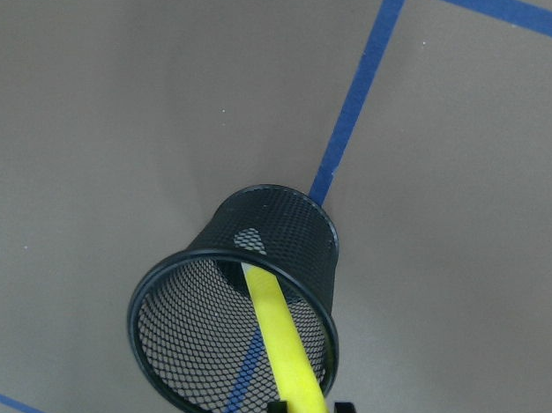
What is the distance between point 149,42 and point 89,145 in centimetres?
7.6

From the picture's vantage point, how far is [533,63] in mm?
195

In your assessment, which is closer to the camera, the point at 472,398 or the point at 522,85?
the point at 522,85

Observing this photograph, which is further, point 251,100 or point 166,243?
point 166,243

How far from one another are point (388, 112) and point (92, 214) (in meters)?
0.198

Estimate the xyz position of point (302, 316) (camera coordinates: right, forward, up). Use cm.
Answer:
(1.6, 24.8, -6.7)

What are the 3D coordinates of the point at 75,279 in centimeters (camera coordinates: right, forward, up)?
(-14.5, 29.3, -5.3)

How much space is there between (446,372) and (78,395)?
11.27 inches

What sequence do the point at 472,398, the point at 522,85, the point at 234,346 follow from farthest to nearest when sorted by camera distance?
1. the point at 472,398
2. the point at 234,346
3. the point at 522,85

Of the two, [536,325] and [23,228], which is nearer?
[536,325]

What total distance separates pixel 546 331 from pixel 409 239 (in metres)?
0.099

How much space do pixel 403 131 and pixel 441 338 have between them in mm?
134

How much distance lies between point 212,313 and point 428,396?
157mm

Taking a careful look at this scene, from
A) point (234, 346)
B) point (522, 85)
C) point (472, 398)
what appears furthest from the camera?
point (472, 398)

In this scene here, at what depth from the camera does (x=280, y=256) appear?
17.1 centimetres

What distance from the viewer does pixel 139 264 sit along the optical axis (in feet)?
0.912

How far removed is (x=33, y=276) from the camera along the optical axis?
29.9 centimetres

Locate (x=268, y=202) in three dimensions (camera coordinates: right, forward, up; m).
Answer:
(-0.004, 0.219, 0.002)

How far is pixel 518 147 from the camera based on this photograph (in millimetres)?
209

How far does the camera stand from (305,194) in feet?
0.784

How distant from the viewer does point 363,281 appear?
251 mm

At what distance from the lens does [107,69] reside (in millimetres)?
235

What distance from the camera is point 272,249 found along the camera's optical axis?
174 millimetres
